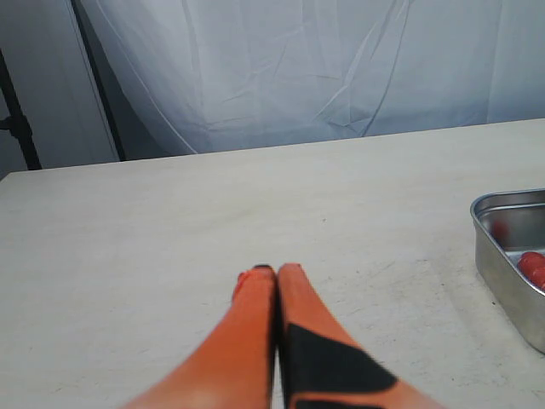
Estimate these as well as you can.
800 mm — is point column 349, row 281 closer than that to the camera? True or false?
True
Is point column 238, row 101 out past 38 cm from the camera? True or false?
True
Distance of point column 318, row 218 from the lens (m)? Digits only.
0.49
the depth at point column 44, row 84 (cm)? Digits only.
99
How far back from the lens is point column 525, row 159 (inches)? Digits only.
23
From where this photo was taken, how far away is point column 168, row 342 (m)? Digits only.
0.35
